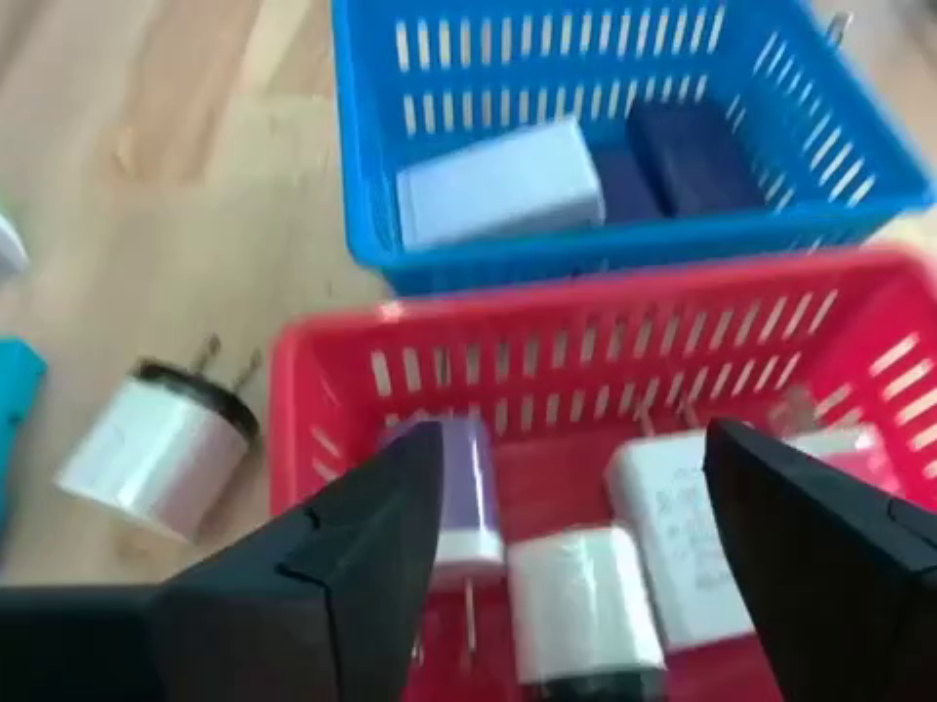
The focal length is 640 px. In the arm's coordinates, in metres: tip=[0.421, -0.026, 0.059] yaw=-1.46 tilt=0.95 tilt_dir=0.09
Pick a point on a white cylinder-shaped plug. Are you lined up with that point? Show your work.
White cylinder-shaped plug: at (576, 589)
Going straight down, the gripper lands at: (569, 526)
Gap right in the image ≈ 0.002 m
Gap up in the image ≈ -0.013 m
Image right, in the arm's axes = (cos(yaw), sin(yaw)) = (cos(-1.46), sin(-1.46)) = (0.111, -0.994)
Image up, in the arm's axes = (-sin(yaw), cos(yaw)) = (0.994, 0.111)
Move = gap right * image right + gap up * image up = 0.002 * (0.111, -0.994) + (-0.013) * (0.994, 0.111) = (-0.013, -0.003) m
New position = tip + move = (0.421, -0.026) + (-0.013, -0.003) = (0.408, -0.029) m
Length of the move = sqrt((-0.013)^2 + (-0.003)^2) = 0.013 m
Lined up (within 0.02 m)? 0.013 < 0.02, so yes
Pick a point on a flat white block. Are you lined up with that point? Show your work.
Flat white block: at (690, 511)
Going straight down, the gripper lands at: (569, 526)
Gap right in the image ≈ 0.030 m
Gap up in the image ≈ 0.007 m
Image right, in the arm's axes = (cos(yaw), sin(yaw)) = (cos(-1.46), sin(-1.46)) = (0.111, -0.994)
Image up, in the arm's axes = (-sin(yaw), cos(yaw)) = (0.994, 0.111)
Move = gap right * image right + gap up * image up = 0.030 * (0.111, -0.994) + 0.007 * (0.994, 0.111) = (0.010, -0.029) m
New position = tip + move = (0.421, -0.026) + (0.010, -0.029) = (0.431, -0.055) m
Length of the move = sqrt(0.010^2 + (-0.029)^2) = 0.031 m
Lined up (within 0.02 m)? 0.031 >= 0.02, so no
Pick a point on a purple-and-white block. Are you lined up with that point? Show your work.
Purple-and-white block: at (459, 496)
Going straight down, the gripper lands at: (569, 526)
Gap right in the image ≈ -0.024 m
Gap up in the image ≈ 0.007 m
Image right, in the arm's axes = (cos(yaw), sin(yaw)) = (cos(-1.46), sin(-1.46)) = (0.111, -0.994)
Image up, in the arm's axes = (-sin(yaw), cos(yaw)) = (0.994, 0.111)
Move = gap right * image right + gap up * image up = -0.024 * (0.111, -0.994) + 0.007 * (0.994, 0.111) = (0.004, 0.025) m
New position = tip + move = (0.421, -0.026) + (0.004, 0.025) = (0.425, -0.001) m
Length of the move = sqrt(0.004^2 + 0.025^2) = 0.025 m
Lined up (within 0.02 m)? 0.025 >= 0.02, so no
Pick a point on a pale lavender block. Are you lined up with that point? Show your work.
Pale lavender block: at (498, 184)
Going straight down, the gripper lands at: (569, 526)
Gap right in the image ≈ -0.019 m
Gap up in the image ≈ 0.105 m
Image right, in the arm's axes = (cos(yaw), sin(yaw)) = (cos(-1.46), sin(-1.46)) = (0.111, -0.994)
Image up, in the arm's axes = (-sin(yaw), cos(yaw)) = (0.994, 0.111)
Move = gap right * image right + gap up * image up = -0.019 * (0.111, -0.994) + 0.105 * (0.994, 0.111) = (0.102, 0.031) m
New position = tip + move = (0.421, -0.026) + (0.102, 0.031) = (0.523, 0.005) m
Length of the move = sqrt(0.102^2 + 0.031^2) = 0.107 m
Lined up (within 0.02 m)? 0.107 >= 0.02, so no
